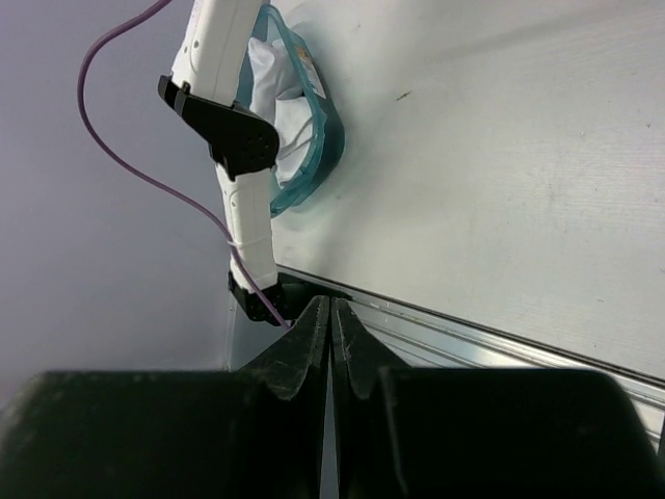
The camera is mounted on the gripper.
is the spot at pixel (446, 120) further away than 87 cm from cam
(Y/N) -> N
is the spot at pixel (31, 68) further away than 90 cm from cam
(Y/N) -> N
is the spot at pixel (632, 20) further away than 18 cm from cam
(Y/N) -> Y
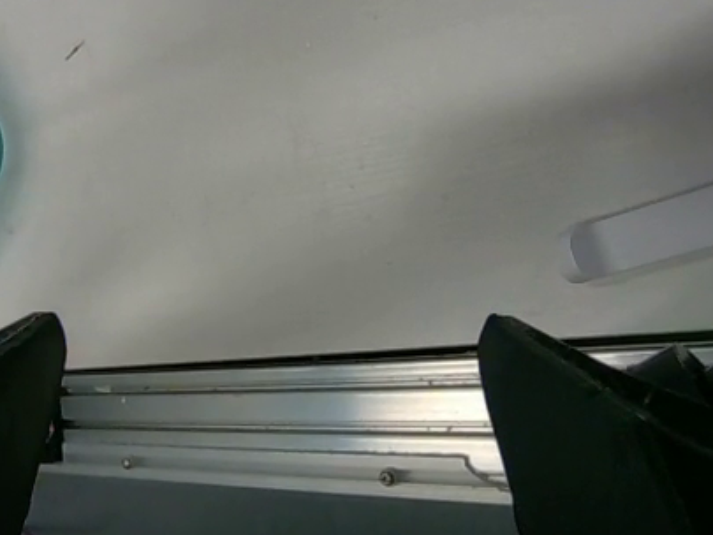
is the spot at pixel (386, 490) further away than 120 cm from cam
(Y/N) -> N
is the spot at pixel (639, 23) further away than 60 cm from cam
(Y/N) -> N
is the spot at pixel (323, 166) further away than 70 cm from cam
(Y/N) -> N
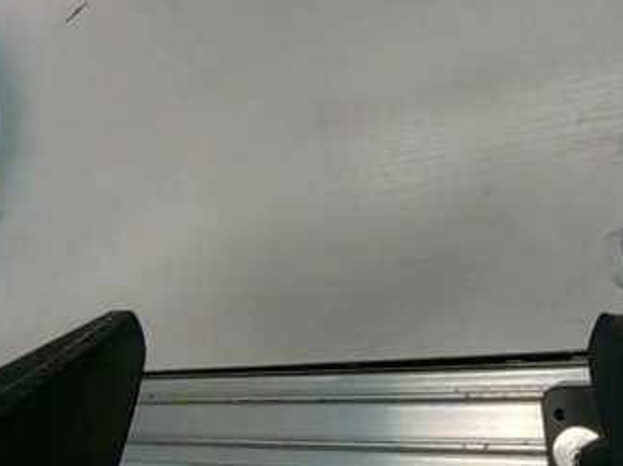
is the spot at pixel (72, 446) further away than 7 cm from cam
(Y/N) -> Y
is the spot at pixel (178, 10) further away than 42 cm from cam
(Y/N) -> Y
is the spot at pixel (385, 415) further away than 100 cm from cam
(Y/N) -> N
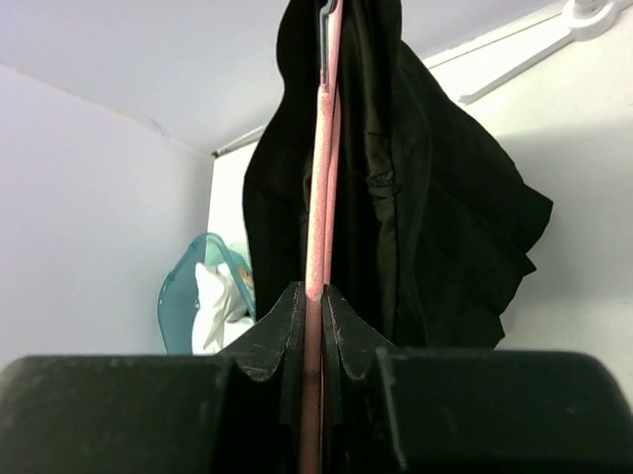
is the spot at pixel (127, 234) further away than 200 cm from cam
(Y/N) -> N
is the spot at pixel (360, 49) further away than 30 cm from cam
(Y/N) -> N
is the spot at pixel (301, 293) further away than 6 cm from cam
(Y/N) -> Y
